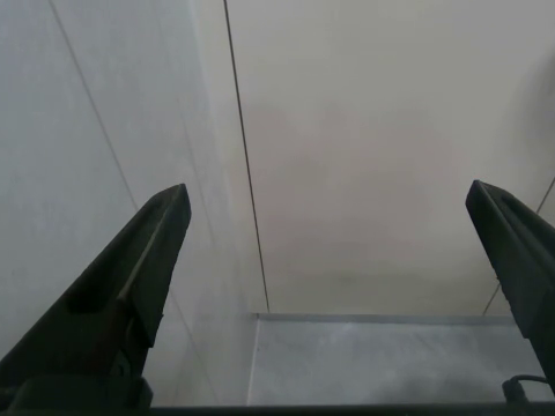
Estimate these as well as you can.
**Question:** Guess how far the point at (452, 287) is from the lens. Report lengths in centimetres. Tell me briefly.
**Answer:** 62.7 cm or so.

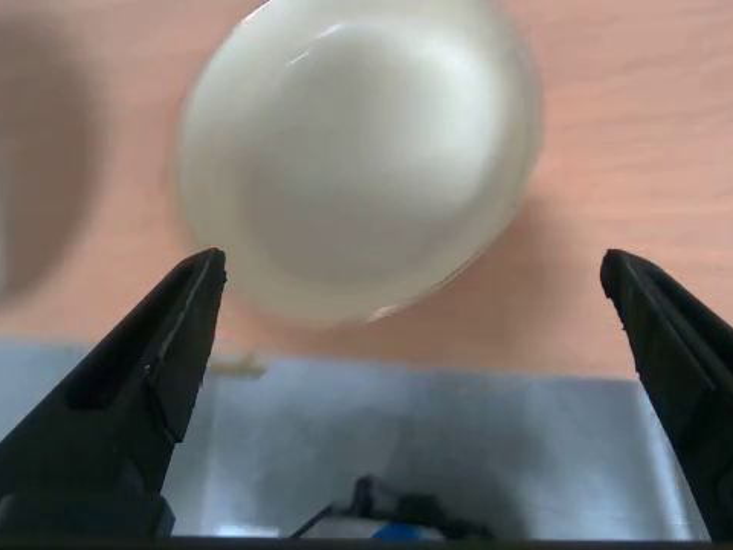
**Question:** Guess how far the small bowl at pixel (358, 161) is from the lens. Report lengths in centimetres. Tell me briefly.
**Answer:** 22.6 cm or so.

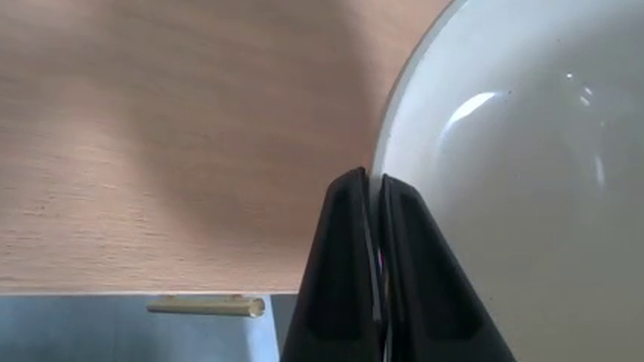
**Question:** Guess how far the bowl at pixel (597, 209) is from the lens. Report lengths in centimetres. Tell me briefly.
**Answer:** 16.6 cm or so.

